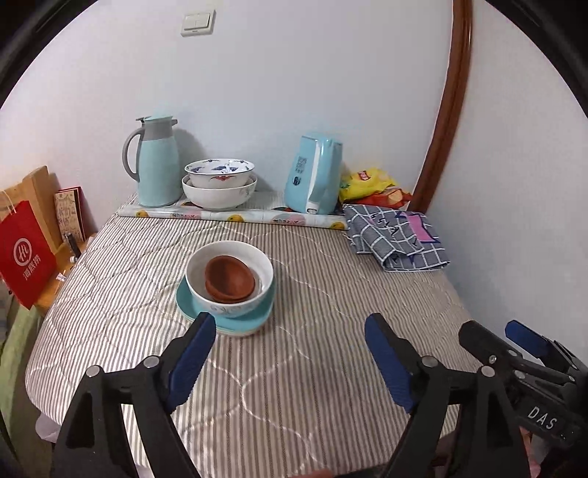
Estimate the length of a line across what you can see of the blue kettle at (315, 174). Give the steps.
Physical span ≈ 12.7 cm
Edge pixels: (290, 170), (340, 179)
Span in pixels = √((340 - 290)² + (179 - 170)²) = 51 px
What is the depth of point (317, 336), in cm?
32.1
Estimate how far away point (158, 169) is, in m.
0.463
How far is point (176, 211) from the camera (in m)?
0.481
